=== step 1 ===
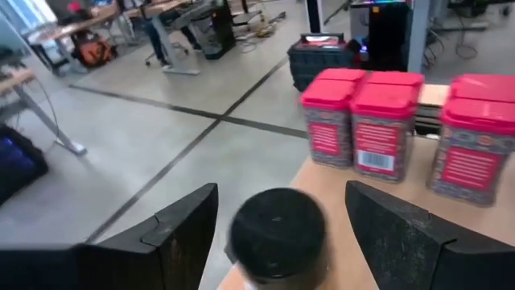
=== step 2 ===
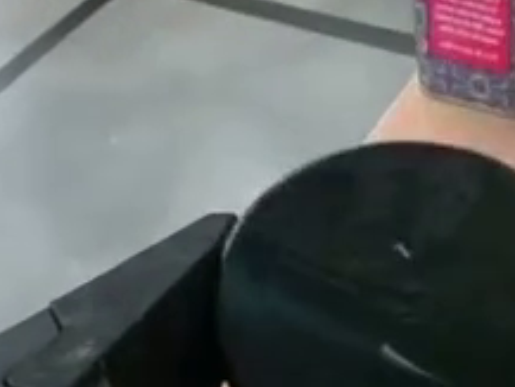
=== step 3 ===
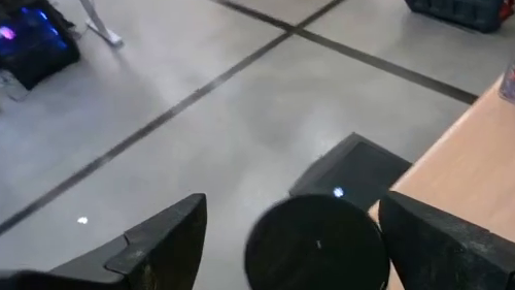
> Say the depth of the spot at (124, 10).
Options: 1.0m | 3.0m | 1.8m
3.0m
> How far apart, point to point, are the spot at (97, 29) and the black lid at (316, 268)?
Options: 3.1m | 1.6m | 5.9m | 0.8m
3.1m
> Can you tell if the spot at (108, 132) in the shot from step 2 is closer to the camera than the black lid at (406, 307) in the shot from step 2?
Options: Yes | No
No
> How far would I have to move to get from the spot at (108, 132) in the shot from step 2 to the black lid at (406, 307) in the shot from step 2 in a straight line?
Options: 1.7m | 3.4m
1.7m
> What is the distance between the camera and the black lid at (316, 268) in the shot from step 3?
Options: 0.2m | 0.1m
0.1m
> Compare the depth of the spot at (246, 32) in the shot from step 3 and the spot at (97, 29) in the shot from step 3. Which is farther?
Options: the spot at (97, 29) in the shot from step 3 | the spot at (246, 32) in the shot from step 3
the spot at (97, 29) in the shot from step 3
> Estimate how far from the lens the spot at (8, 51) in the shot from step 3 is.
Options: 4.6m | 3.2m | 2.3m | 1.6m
2.3m
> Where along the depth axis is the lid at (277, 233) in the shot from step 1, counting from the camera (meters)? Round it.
0.1m
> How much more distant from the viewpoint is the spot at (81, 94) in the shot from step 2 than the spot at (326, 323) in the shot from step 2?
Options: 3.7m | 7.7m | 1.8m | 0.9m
1.8m
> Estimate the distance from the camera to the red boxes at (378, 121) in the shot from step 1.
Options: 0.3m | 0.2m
0.2m
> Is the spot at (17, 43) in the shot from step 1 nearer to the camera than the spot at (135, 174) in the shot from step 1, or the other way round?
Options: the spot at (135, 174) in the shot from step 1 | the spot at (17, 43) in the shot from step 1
the spot at (135, 174) in the shot from step 1
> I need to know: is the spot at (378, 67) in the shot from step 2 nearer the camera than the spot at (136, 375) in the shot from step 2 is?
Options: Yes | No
No
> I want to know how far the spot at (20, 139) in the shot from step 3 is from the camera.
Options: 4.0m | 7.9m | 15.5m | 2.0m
2.0m
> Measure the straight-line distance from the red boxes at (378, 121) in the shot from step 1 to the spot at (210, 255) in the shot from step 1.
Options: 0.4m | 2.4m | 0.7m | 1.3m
1.3m
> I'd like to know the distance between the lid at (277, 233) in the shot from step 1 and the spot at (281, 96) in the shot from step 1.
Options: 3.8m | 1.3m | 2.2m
2.2m
